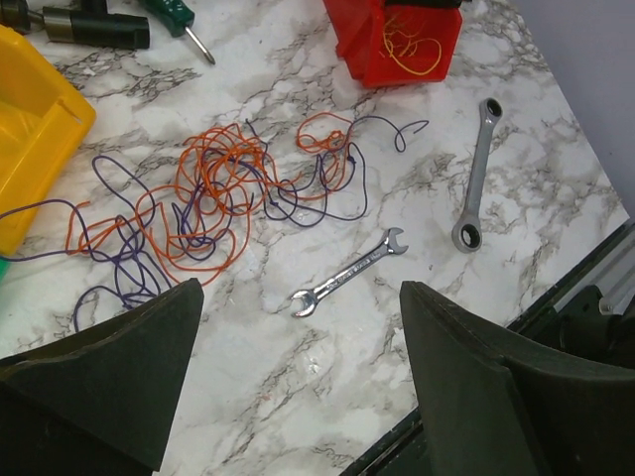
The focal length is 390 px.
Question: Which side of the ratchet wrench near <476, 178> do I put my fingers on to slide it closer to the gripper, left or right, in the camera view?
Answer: Right

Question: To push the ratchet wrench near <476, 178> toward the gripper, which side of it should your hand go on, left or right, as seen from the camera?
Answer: Right

